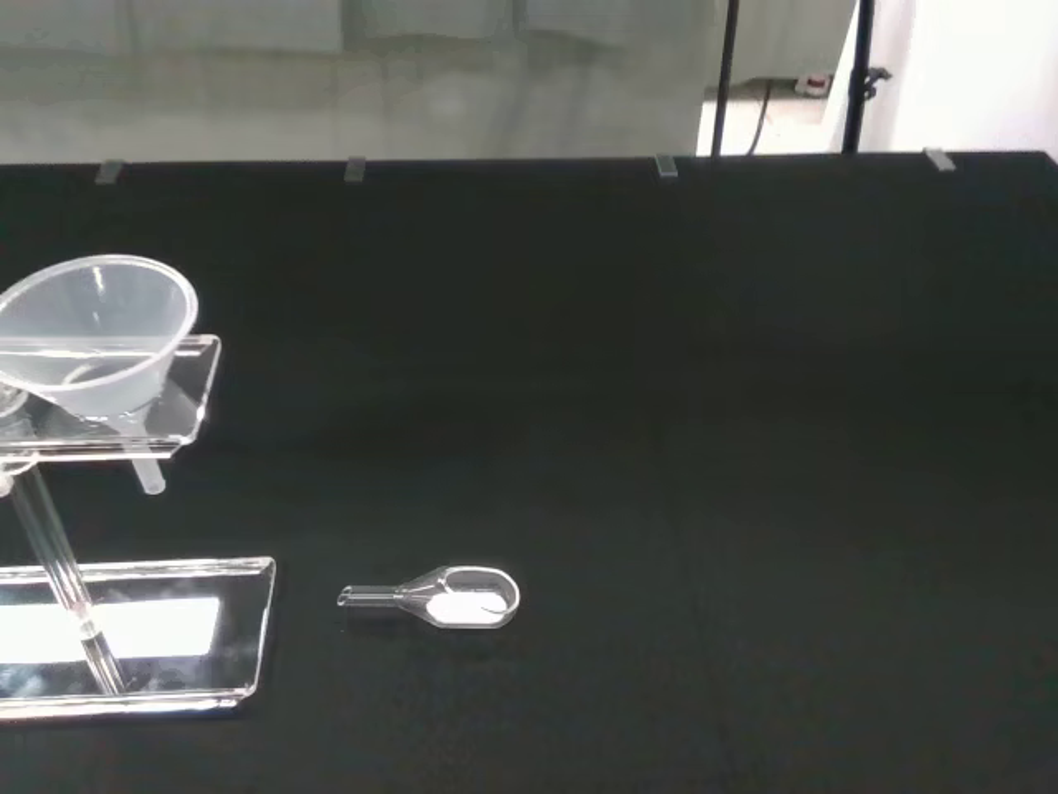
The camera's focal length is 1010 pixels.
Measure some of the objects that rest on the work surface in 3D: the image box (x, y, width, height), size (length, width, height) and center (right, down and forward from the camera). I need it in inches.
clear plastic scoop: [337, 566, 184, 63]; [4.1, 1.1, 0.8]; [-2.3, 4.7, 23.4] in

